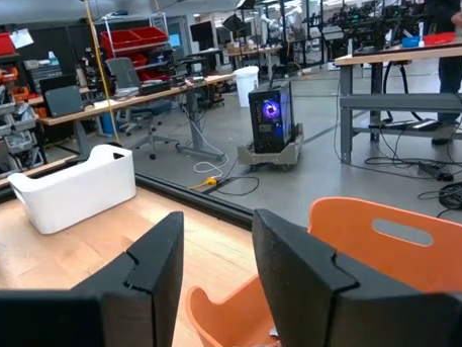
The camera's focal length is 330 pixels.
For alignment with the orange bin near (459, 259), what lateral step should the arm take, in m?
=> 0.199 meters to the right
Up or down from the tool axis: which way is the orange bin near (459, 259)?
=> down
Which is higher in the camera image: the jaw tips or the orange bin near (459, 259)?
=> the jaw tips
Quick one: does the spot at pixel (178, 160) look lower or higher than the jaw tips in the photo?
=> higher
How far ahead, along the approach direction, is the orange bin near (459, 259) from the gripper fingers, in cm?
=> 11.2 centimeters
